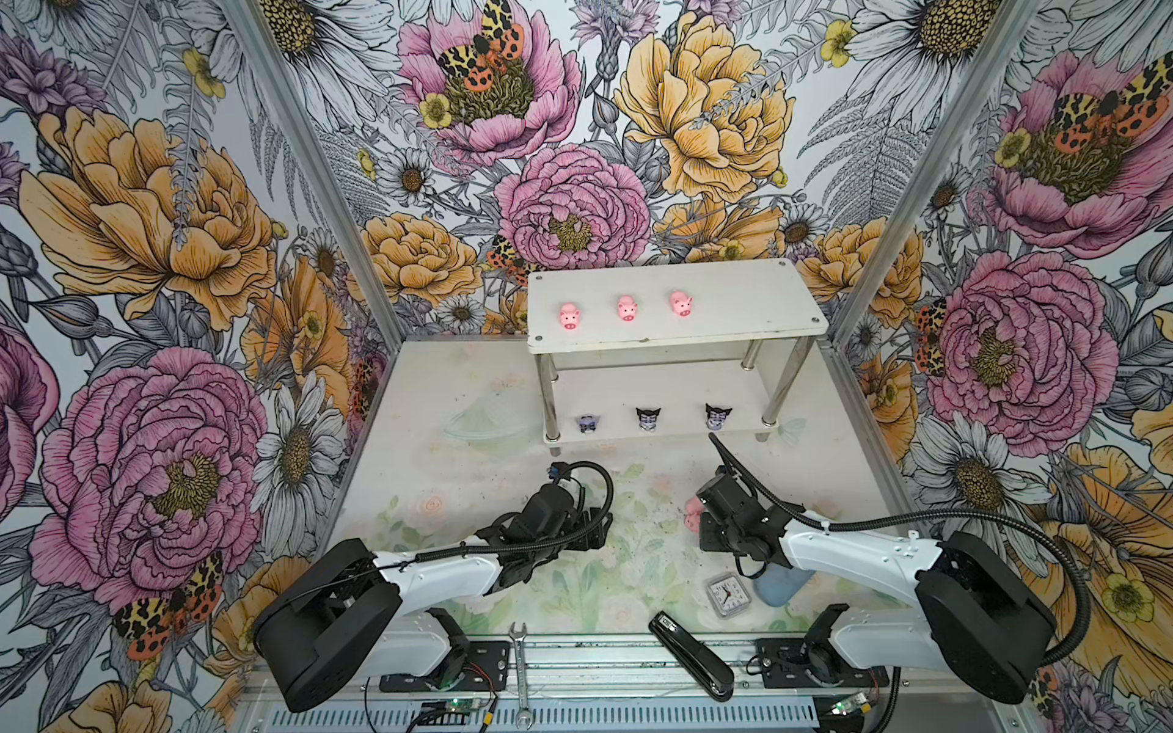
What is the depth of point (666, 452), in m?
1.01
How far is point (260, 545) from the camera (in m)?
0.76
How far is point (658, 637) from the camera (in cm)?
77.6
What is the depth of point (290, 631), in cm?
43.4
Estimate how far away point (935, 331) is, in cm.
93.5
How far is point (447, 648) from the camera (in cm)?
63.2
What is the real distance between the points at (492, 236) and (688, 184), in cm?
43.7
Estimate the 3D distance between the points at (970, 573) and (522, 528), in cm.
54.0
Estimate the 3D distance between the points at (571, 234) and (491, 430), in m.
0.47
